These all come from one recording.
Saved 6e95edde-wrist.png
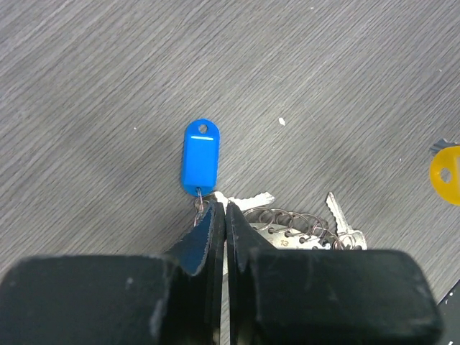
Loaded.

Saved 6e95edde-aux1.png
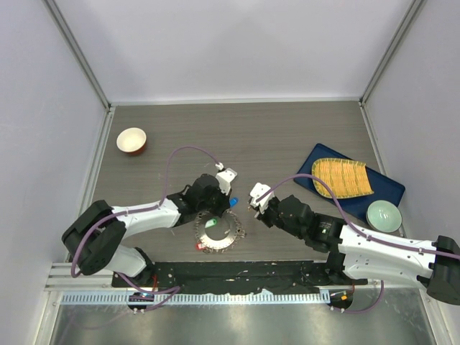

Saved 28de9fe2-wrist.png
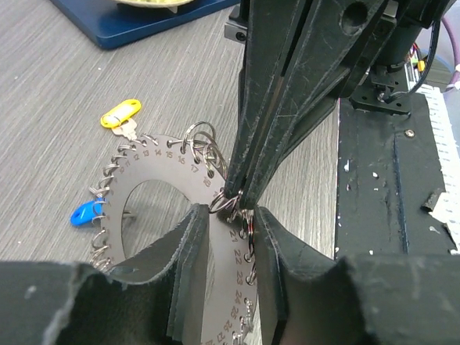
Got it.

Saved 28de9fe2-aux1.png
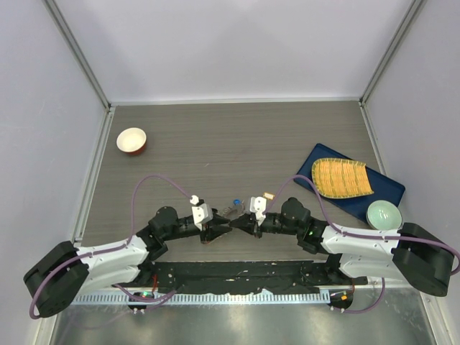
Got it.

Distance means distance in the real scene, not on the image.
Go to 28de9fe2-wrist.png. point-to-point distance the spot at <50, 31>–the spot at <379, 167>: 0.44 m.
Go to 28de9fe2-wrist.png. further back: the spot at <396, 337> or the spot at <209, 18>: The spot at <209, 18>.
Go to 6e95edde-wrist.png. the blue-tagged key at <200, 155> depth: 0.17 m.
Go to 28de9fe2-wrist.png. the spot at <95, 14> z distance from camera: 0.43 m.
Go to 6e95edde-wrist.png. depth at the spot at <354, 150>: 0.20 m.
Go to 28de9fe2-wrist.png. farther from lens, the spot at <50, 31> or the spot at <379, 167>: The spot at <50, 31>.
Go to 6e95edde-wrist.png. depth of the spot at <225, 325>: 0.19 m.
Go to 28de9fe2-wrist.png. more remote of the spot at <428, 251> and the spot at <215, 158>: The spot at <428, 251>.
